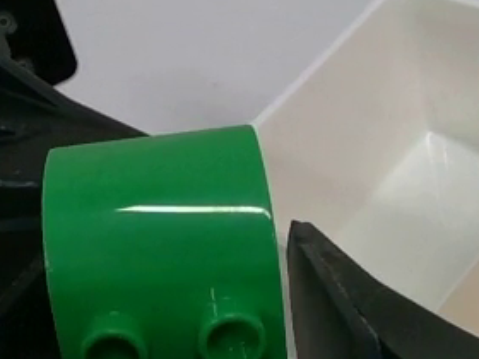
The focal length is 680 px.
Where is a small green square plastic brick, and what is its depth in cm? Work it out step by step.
Location: (159, 233)
Endpoints: (56, 320), (281, 293)
Span in pixels = √((281 - 56)² + (320 - 293)²) = 227 px
Real span ≈ 3.2 cm
Depth = focal length × real span / span in pixels = 680 × 3.2 / 227 = 9.6 cm
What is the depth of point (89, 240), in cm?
9.5
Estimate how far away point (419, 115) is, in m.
0.362
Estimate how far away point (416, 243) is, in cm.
33.0
